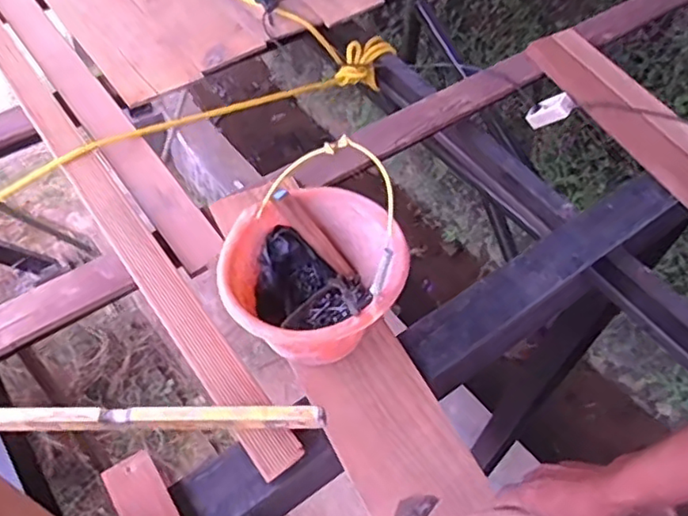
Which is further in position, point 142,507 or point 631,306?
point 631,306

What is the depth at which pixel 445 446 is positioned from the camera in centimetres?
97.0

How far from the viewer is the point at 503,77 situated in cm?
151.5

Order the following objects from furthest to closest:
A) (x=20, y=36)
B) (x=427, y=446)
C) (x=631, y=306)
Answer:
(x=20, y=36) > (x=631, y=306) > (x=427, y=446)

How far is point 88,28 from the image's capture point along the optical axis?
152.7cm

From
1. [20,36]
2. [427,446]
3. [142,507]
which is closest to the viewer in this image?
[142,507]

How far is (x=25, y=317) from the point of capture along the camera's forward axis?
1.07 meters

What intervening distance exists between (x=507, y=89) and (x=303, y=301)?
0.81m

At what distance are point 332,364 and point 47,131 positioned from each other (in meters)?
0.81

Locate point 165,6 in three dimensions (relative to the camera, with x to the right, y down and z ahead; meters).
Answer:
(-0.458, -0.646, 1.598)

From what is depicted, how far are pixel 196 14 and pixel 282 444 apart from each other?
114.5cm

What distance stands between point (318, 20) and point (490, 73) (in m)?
0.46

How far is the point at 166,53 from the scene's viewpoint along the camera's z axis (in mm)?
1497

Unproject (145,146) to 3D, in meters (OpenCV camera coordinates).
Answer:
(-0.405, -0.227, 1.266)

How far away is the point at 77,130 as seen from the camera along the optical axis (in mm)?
1309

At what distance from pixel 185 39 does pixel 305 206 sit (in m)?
0.74

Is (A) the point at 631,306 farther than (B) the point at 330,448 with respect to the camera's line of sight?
Yes

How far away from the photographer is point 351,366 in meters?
1.03

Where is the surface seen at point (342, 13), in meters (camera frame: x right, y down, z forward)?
(-0.004, -0.642, 1.624)

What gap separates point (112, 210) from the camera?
1177 mm

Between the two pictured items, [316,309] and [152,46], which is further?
[152,46]

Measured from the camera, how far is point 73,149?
123.6 cm

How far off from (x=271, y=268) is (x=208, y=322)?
0.473 feet
